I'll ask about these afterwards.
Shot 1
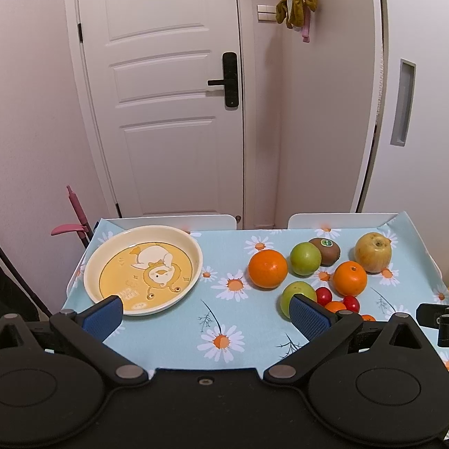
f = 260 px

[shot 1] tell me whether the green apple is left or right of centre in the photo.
right
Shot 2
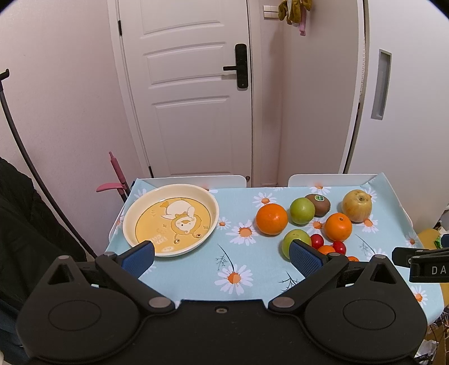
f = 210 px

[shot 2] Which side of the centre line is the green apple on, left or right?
right
